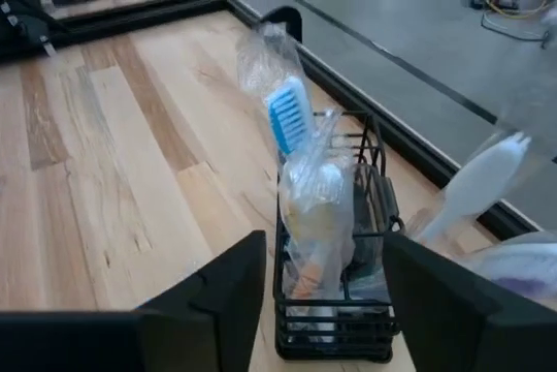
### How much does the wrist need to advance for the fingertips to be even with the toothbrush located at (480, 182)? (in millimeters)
6 mm along the approach axis.

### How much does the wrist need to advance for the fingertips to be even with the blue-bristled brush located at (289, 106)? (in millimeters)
36 mm along the approach axis.

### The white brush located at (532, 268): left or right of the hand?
Confirmed: right.

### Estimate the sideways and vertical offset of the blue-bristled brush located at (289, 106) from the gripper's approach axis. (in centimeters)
Shift 1.2 cm left and 3.9 cm up.

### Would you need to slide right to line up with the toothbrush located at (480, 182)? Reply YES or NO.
YES.

